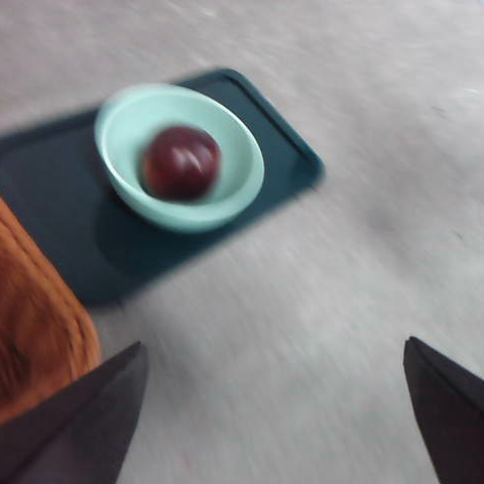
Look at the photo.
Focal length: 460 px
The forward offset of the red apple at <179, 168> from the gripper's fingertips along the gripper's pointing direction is 23.6 centimeters.
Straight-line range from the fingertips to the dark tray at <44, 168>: 31.1 centimeters.
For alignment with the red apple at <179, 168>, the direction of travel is left.
